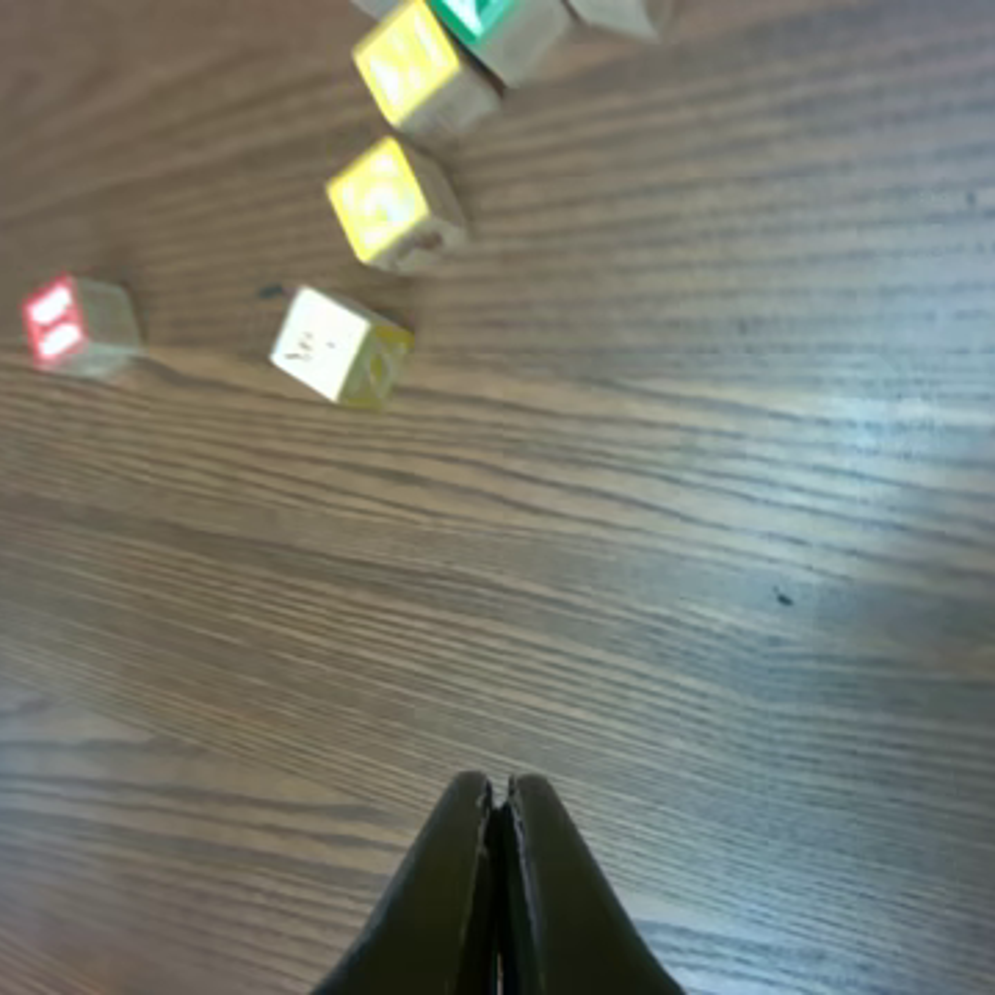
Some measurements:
Q1. Any idea how wide the yellow-faced cube seen at (388, 194) is, in centimetres? Just the number.
A1. 4

Q2. What distance separates the yellow-faced cube seen at (388, 194) from the camera, in centimetres? Just the number.
A2. 29

